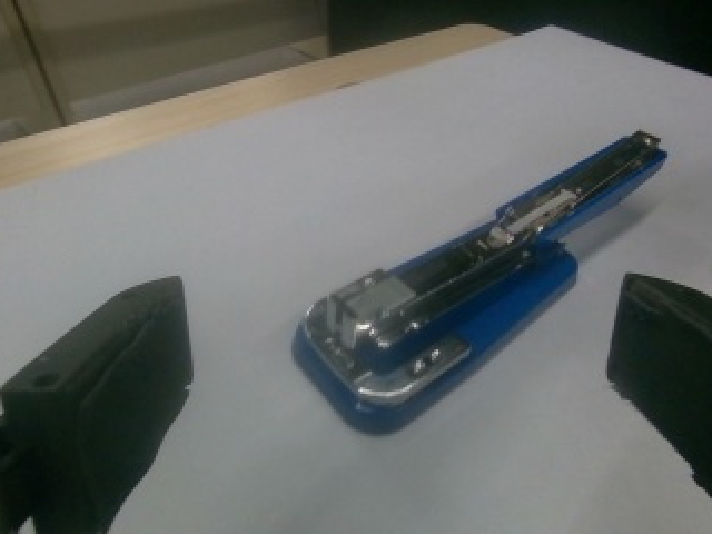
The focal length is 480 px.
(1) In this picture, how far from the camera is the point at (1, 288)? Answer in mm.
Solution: About 211 millimeters.
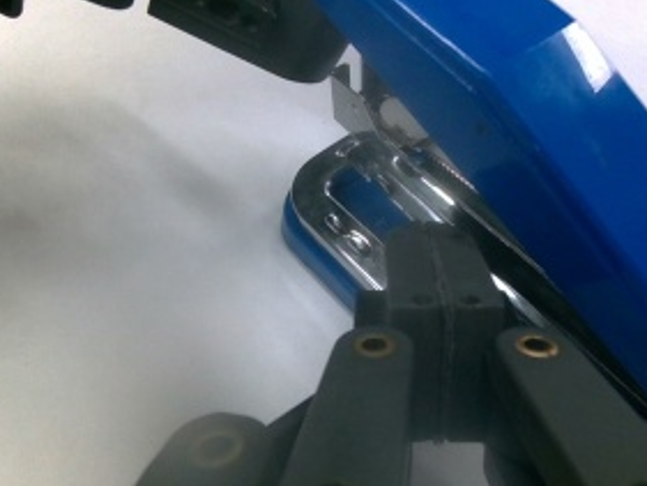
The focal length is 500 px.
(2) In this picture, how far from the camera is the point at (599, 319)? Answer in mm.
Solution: About 70 millimeters.
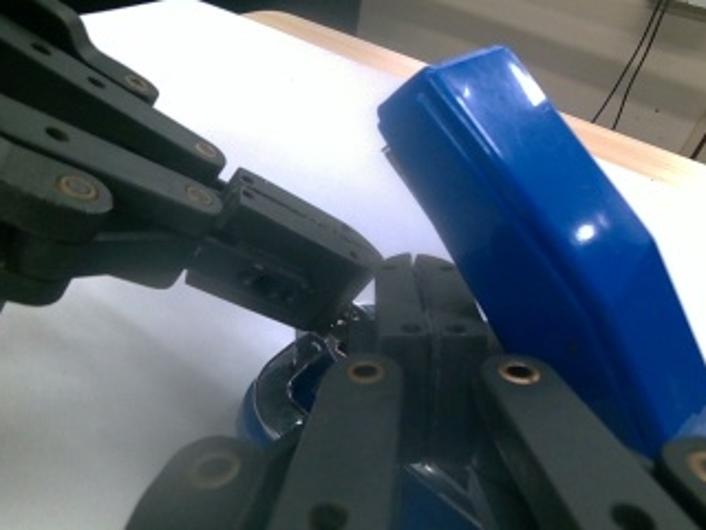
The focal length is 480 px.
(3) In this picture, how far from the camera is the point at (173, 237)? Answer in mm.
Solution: About 87 millimeters.
